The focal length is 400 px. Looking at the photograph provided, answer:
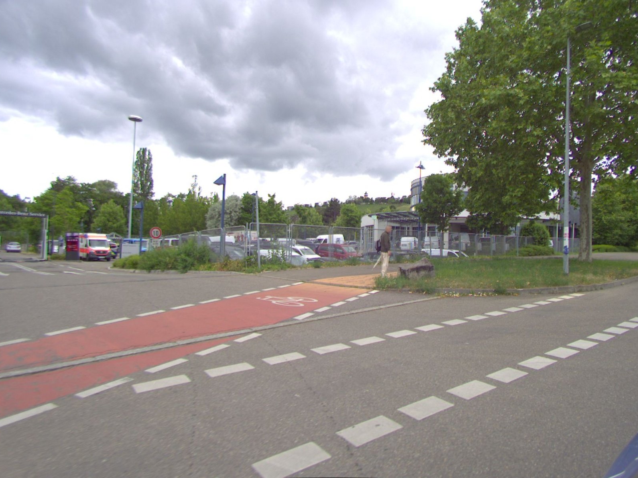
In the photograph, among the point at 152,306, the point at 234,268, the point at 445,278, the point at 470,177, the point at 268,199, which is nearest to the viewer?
the point at 152,306

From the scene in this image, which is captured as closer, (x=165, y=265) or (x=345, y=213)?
(x=165, y=265)

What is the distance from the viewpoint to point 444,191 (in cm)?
3862

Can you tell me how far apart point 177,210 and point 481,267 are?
7476cm

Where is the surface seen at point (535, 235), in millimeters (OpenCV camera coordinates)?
(19507, -338, 34952)

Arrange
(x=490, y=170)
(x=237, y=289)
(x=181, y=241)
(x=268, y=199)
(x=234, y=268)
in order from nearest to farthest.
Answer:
1. (x=237, y=289)
2. (x=234, y=268)
3. (x=490, y=170)
4. (x=181, y=241)
5. (x=268, y=199)

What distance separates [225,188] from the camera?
690 inches

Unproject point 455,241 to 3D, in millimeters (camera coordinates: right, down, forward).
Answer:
(9007, 185, 25768)

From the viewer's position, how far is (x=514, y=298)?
9.31 metres

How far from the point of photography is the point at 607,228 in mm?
52358

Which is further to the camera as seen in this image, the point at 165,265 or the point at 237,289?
the point at 165,265

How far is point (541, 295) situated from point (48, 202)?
155ft

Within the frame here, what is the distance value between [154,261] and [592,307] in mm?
18769

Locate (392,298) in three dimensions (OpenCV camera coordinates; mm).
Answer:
(1745, 1347, 9353)

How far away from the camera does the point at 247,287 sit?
34.1ft

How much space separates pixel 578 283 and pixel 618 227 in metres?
52.9

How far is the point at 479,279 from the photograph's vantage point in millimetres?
10890

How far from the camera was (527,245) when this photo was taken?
33575mm

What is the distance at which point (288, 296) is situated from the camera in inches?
359

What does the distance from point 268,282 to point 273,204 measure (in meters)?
50.1

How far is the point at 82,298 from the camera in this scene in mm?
8413

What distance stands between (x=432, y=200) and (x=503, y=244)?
24.6 feet

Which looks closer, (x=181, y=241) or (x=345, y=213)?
(x=181, y=241)
